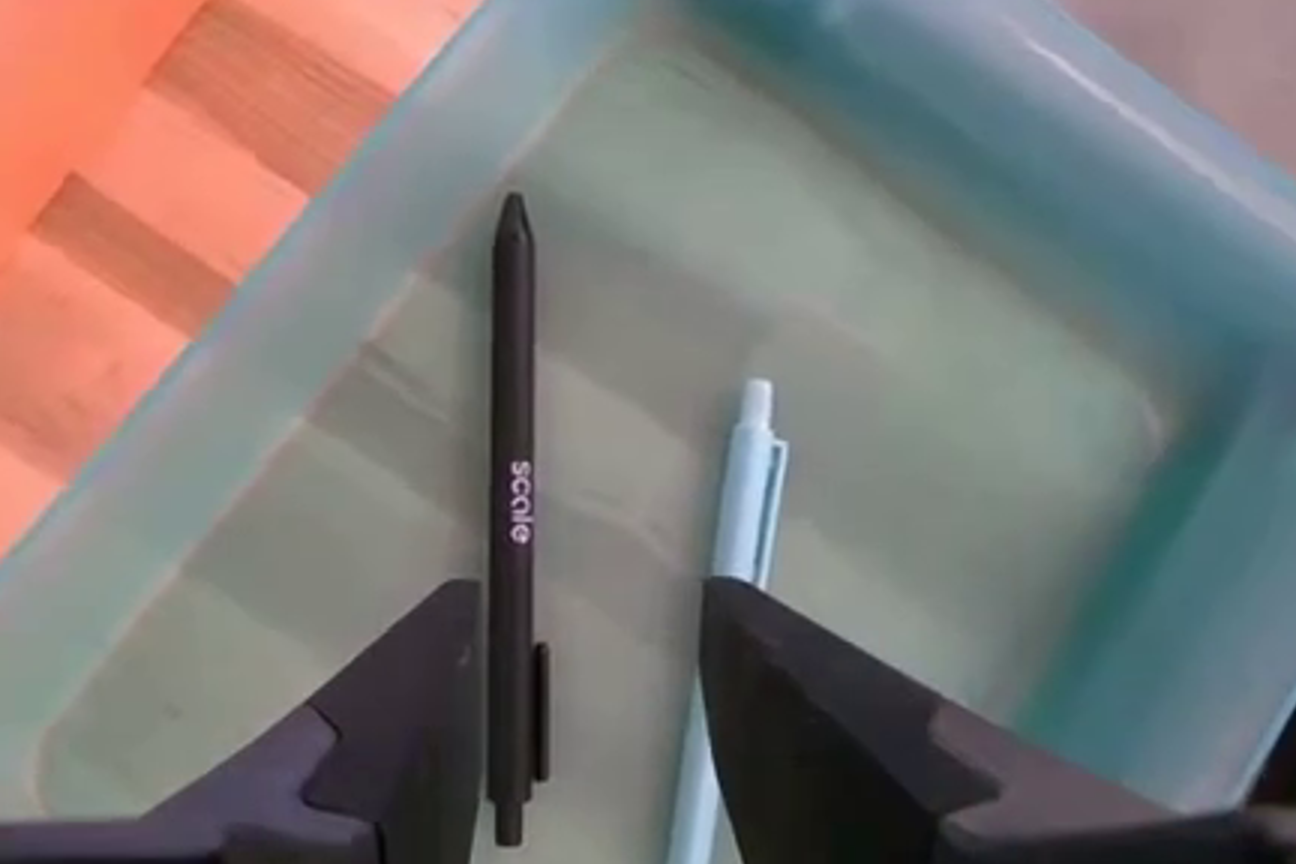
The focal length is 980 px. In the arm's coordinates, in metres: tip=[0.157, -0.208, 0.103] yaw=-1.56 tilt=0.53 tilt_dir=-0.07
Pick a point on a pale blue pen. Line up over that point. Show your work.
Pale blue pen: pixel (745, 499)
Going straight down, the gripper lands at: (535, 620)
Gap right in the picture: about 0.048 m
Gap up in the picture: about 0.027 m
Picture right, in the arm's axes = (cos(yaw), sin(yaw)) = (cos(-1.56), sin(-1.56)) = (0.011, -1.000)
Picture up, in the arm's axes = (-sin(yaw), cos(yaw)) = (1.000, 0.011)
Move = gap right * picture right + gap up * picture up = 0.048 * (0.011, -1.000) + 0.027 * (1.000, 0.011) = (0.028, -0.048) m
Target = tip + move = (0.157, -0.208) + (0.028, -0.048) = (0.185, -0.256) m
Distance to move = sqrt(0.028^2 + (-0.048)^2) = 0.056 m
Lined up to begin with (within 0.02 m)? 0.056 >= 0.02, so no
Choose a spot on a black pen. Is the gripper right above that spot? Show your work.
Black pen: pixel (511, 511)
Going straight down, the gripper lands at: (535, 620)
Gap right in the picture: about -0.006 m
Gap up in the picture: about 0.024 m
Picture right, in the arm's axes = (cos(yaw), sin(yaw)) = (cos(-1.56), sin(-1.56)) = (0.011, -1.000)
Picture up, in the arm's axes = (-sin(yaw), cos(yaw)) = (1.000, 0.011)
Move = gap right * picture right + gap up * picture up = -0.006 * (0.011, -1.000) + 0.024 * (1.000, 0.011) = (0.024, 0.006) m
Target = tip + move = (0.157, -0.208) + (0.024, 0.006) = (0.181, -0.202) m
Distance to move = sqrt(0.024^2 + 0.006^2) = 0.025 m
Lined up (within 0.02 m)? 0.025 >= 0.02, so no
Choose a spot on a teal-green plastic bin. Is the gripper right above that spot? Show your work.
Teal-green plastic bin: pixel (1216, 268)
Going straight down, the gripper lands at: (535, 620)
Gap right in the picture: about 0.147 m
Gap up in the picture: about 0.075 m
Picture right, in the arm's axes = (cos(yaw), sin(yaw)) = (cos(-1.56), sin(-1.56)) = (0.011, -1.000)
Picture up, in the arm's axes = (-sin(yaw), cos(yaw)) = (1.000, 0.011)
Move = gap right * picture right + gap up * picture up = 0.147 * (0.011, -1.000) + 0.075 * (1.000, 0.011) = (0.077, -0.146) m
Target = tip + move = (0.157, -0.208) + (0.077, -0.146) = (0.234, -0.354) m
Distance to move = sqrt(0.077^2 + (-0.146)^2) = 0.165 m
Lined up (within 0.02 m)? 0.165 >= 0.02, so no
